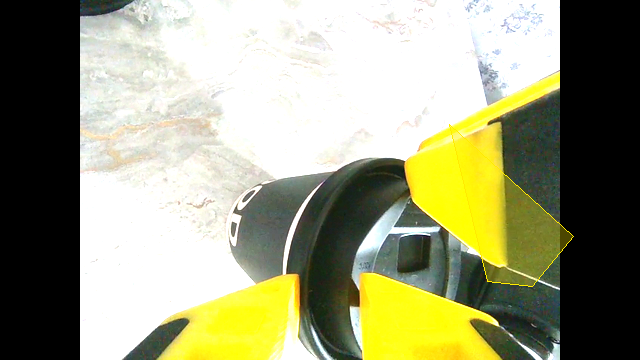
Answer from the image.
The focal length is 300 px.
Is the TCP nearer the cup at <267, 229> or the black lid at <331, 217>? the black lid
